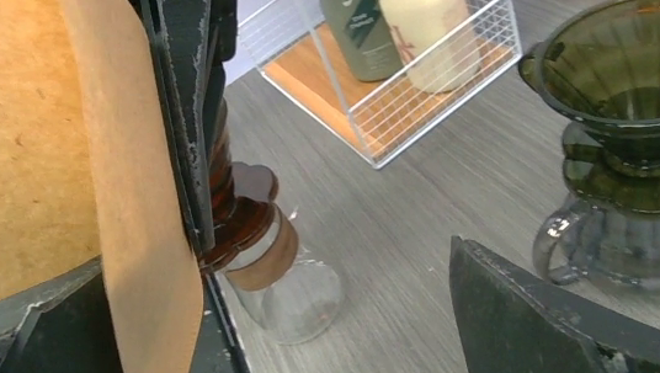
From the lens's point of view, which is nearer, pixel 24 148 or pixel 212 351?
pixel 24 148

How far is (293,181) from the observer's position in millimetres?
589

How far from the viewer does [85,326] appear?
0.315ft

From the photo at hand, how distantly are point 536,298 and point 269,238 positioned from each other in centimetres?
28.4

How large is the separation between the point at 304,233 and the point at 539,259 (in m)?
0.247

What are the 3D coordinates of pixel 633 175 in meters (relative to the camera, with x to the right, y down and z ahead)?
(0.168, -0.006, 0.299)

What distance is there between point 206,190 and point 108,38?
0.199 ft

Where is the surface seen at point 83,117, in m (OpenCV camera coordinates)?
(-0.050, -0.014, 0.106)

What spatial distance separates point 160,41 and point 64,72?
0.160ft

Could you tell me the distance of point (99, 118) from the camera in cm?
10.5

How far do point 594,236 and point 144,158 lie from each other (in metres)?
0.298

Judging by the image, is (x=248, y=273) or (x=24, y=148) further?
(x=248, y=273)

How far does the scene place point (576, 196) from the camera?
322 millimetres

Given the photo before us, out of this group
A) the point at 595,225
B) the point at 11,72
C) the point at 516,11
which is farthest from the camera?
the point at 516,11

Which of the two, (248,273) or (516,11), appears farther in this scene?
(516,11)

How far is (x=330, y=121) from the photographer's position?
2.039 feet

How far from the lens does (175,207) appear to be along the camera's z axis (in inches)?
6.04

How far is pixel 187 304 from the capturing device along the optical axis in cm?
15.7

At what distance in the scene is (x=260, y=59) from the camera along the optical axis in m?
0.788

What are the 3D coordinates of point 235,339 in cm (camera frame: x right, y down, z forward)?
(-8.7, 14.0, 48.5)

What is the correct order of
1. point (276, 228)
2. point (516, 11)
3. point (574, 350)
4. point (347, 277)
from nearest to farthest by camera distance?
point (574, 350) → point (276, 228) → point (347, 277) → point (516, 11)

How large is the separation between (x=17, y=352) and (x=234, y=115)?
2.206 ft

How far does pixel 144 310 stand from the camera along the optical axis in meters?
0.127
